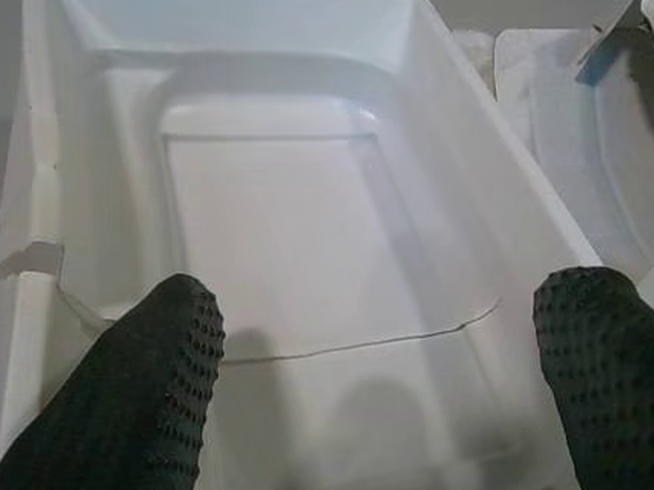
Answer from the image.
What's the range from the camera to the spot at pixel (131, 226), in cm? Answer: around 15.6 centimetres
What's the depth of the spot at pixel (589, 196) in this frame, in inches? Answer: around 7.1 inches
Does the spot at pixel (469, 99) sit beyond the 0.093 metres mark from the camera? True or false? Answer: true
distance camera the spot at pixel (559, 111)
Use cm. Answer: around 19.4 centimetres
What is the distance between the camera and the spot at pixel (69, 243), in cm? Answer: around 11.5 centimetres
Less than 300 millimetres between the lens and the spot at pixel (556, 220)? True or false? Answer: true
